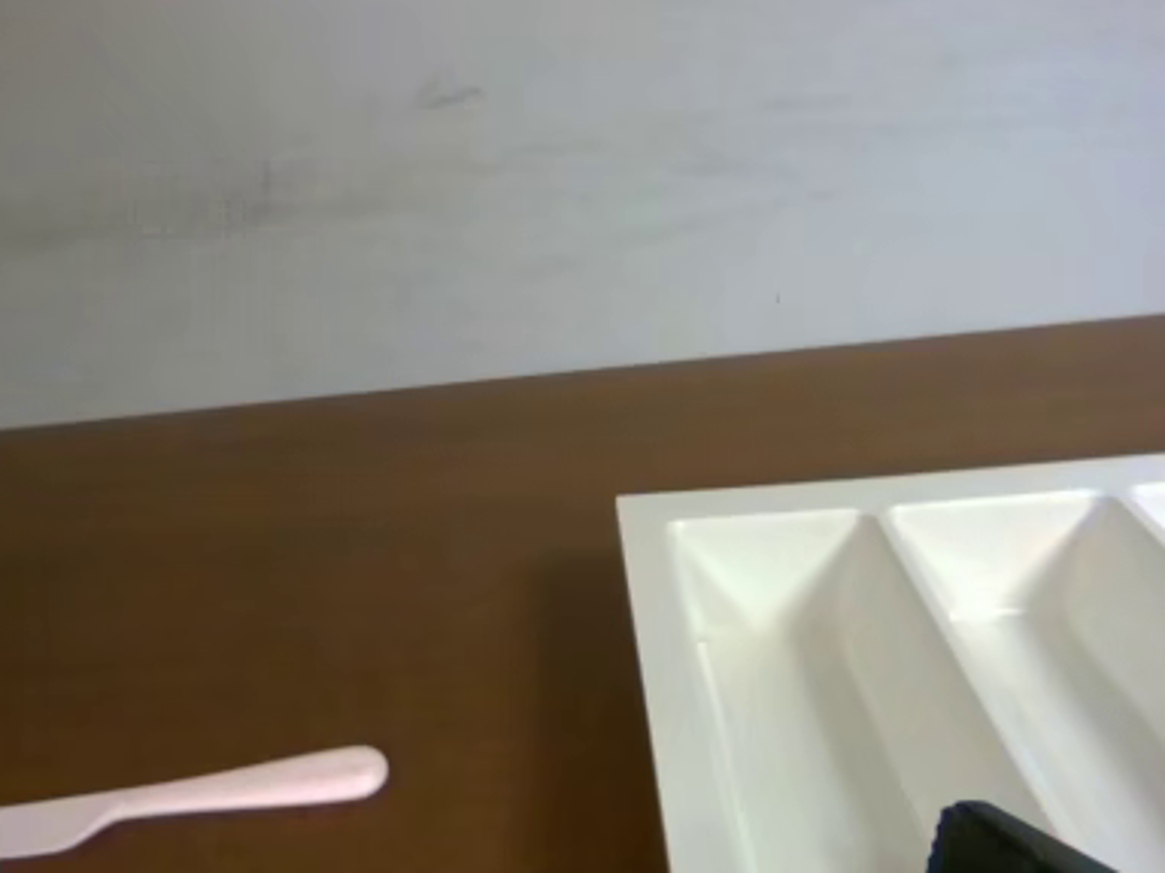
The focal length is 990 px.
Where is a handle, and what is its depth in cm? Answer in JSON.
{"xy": [326, 777], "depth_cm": 33.2}
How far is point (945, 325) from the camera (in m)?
0.59
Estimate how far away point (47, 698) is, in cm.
38.8
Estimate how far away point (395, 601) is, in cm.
41.8
